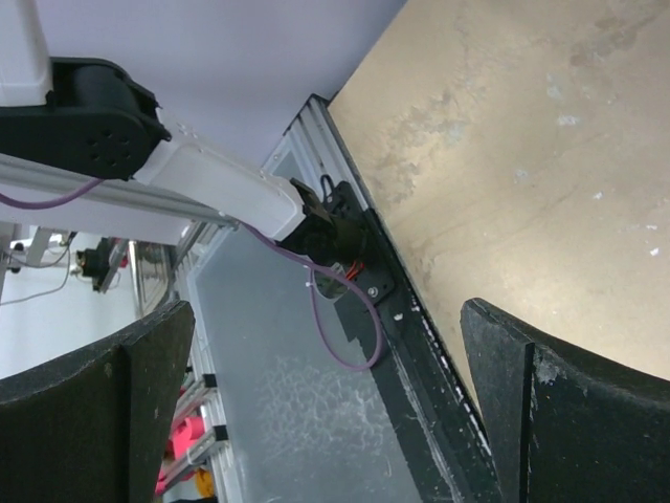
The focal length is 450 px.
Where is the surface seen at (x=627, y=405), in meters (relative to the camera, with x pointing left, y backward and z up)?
(-0.043, -0.067, -0.023)

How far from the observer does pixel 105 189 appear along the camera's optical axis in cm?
77.6

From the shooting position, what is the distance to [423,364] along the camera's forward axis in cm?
55.1

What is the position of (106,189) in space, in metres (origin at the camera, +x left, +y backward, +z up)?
(0.397, -0.778, 0.108)

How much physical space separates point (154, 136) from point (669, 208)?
442 millimetres

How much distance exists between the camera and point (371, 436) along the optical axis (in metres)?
0.593

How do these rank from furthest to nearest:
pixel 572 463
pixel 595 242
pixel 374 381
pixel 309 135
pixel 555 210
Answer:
pixel 309 135 → pixel 374 381 → pixel 555 210 → pixel 595 242 → pixel 572 463

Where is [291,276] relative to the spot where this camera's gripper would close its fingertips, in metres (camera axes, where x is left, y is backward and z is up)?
(0.071, -0.620, -0.024)

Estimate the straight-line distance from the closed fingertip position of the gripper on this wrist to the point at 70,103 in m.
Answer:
0.298

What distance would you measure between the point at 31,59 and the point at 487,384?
349 mm

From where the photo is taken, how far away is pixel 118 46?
24.31 inches

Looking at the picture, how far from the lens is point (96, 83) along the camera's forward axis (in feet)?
1.170

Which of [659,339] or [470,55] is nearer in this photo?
[659,339]

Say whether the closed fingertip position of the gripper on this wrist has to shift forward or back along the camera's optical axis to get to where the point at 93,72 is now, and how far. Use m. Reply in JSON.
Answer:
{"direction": "forward", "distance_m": 0.215}

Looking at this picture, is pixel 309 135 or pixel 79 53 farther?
pixel 309 135

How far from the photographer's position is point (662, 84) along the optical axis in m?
0.402

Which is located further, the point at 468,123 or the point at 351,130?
the point at 351,130

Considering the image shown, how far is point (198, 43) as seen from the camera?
2.132 feet

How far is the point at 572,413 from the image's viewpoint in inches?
3.22

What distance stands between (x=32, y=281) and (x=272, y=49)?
2283 mm

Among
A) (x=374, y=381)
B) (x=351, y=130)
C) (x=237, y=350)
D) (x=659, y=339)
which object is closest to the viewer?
(x=659, y=339)

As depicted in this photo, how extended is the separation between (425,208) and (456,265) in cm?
9.1

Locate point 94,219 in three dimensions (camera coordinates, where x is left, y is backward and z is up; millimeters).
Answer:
(485, -903, 64)

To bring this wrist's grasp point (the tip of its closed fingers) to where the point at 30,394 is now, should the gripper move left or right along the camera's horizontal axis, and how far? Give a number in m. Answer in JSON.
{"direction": "left", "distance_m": 0.046}

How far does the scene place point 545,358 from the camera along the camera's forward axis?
0.302ft

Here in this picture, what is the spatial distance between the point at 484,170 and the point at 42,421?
522 mm

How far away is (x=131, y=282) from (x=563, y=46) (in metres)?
1.432
